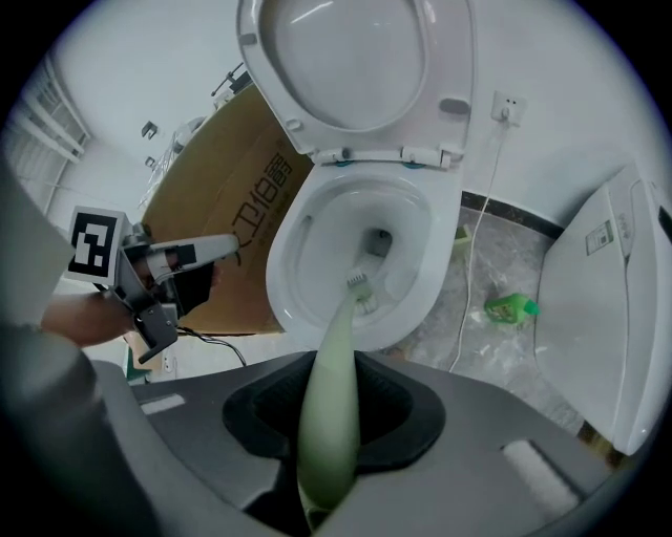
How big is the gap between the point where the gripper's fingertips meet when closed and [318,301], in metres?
0.270

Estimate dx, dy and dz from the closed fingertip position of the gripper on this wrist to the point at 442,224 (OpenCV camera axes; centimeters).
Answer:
(17.5, -12.7, 11.2)

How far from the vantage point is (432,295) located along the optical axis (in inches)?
7.84

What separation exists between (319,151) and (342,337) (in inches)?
15.52

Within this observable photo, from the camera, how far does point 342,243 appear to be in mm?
455

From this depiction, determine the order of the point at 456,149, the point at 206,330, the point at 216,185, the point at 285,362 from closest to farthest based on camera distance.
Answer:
1. the point at 285,362
2. the point at 456,149
3. the point at 216,185
4. the point at 206,330

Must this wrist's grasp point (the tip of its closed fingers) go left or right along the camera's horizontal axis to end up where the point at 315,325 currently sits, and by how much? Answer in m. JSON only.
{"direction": "left", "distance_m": 0.030}

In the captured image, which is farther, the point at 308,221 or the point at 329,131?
the point at 308,221

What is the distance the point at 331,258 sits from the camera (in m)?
0.438

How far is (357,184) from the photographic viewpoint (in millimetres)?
348

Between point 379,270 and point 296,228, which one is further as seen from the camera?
point 379,270

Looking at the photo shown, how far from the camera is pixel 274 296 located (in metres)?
0.316

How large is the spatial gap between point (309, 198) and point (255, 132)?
0.238m

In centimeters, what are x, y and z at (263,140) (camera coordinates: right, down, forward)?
(-19.6, -35.3, 32.9)

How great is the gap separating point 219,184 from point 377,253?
0.490 metres

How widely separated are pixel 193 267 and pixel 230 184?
0.973ft

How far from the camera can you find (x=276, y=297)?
0.314 meters

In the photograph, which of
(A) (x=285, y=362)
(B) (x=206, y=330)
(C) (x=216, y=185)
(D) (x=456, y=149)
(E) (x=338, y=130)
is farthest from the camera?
(B) (x=206, y=330)

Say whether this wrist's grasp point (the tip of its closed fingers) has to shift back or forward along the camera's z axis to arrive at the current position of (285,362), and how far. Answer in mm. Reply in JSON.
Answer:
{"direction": "back", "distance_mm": 24}

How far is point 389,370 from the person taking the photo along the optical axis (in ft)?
0.246

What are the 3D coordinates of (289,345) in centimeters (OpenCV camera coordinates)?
(-22.7, 35.7, 71.0)

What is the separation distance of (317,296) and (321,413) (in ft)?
1.040

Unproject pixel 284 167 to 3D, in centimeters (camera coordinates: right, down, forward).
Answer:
(-15.7, -31.5, 41.4)

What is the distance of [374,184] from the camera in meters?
0.331

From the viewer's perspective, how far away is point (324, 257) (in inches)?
16.96

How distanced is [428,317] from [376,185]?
472 mm

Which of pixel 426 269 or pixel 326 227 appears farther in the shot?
pixel 326 227
